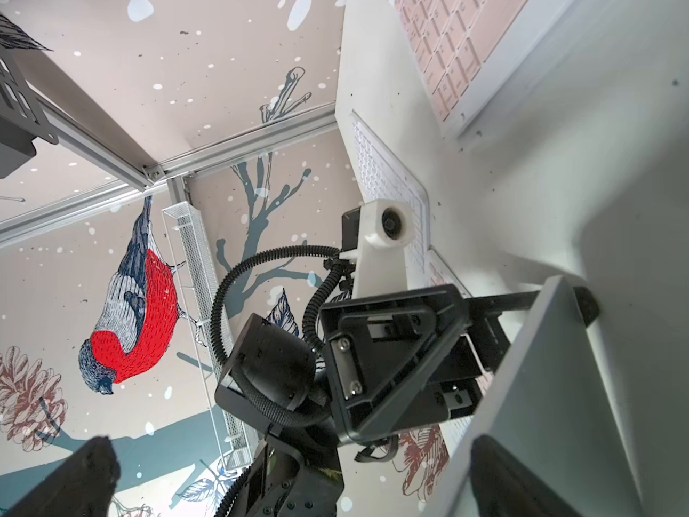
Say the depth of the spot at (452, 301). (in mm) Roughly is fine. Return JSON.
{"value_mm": 150}
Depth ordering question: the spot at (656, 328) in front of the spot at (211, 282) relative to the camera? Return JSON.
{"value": true}
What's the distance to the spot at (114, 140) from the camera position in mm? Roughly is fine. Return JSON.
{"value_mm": 574}
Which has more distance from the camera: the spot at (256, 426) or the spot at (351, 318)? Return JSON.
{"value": "spot at (256, 426)"}
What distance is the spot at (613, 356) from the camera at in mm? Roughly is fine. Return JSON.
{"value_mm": 207}
